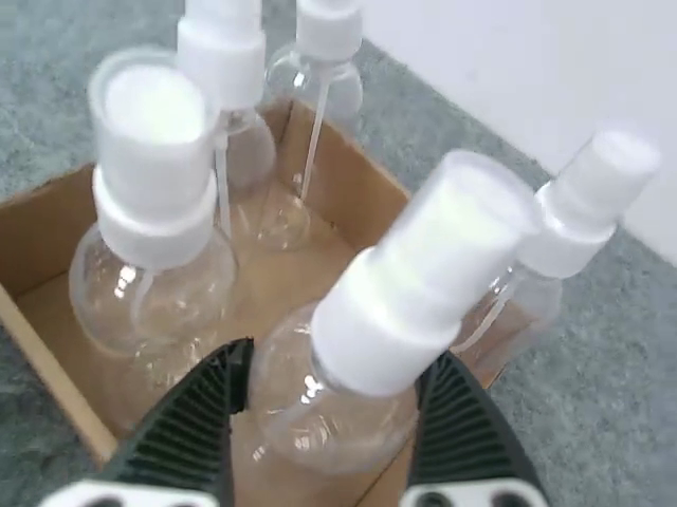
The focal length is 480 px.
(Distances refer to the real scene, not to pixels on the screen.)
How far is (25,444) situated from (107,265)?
0.107m

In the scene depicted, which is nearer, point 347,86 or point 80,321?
point 80,321

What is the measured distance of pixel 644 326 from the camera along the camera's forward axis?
0.970 ft

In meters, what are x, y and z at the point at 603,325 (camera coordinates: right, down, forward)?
(0.152, 0.043, 0.286)

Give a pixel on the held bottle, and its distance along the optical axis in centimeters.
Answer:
(307, 408), 10.7 centimeters

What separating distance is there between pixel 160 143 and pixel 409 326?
49mm

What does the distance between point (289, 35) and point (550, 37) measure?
0.180m

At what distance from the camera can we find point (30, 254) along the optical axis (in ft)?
0.610

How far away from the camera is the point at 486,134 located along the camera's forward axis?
1.180 ft

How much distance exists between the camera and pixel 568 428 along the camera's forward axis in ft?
0.784

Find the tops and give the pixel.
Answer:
[158,115]

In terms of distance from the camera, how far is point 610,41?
0.293 metres

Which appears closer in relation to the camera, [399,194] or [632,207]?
[399,194]

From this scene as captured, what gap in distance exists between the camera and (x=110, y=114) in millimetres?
71

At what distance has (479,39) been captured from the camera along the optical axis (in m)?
0.335

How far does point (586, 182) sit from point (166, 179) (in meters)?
0.096

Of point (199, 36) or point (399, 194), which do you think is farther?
point (399, 194)

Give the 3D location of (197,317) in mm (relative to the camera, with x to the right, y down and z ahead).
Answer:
(-37, 16, 118)

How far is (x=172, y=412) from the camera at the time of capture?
9.4 centimetres
